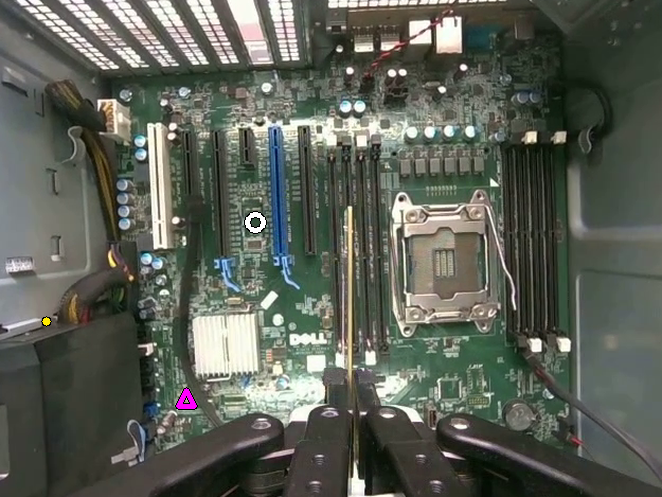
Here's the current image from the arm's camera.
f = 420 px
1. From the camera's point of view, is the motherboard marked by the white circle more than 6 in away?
yes
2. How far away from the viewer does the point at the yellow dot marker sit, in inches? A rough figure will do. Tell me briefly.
Maybe 9 in.
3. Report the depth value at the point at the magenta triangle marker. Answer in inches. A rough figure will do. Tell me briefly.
12 in or so.
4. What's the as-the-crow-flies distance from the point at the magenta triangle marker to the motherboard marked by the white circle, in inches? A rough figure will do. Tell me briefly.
Looks like 5 in.
